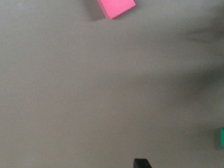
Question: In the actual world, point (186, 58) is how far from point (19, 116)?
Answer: 42.8 centimetres

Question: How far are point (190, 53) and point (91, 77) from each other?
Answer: 24.1 centimetres

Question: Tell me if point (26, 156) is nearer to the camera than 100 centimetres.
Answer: yes

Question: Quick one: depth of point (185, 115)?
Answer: 70.8 centimetres

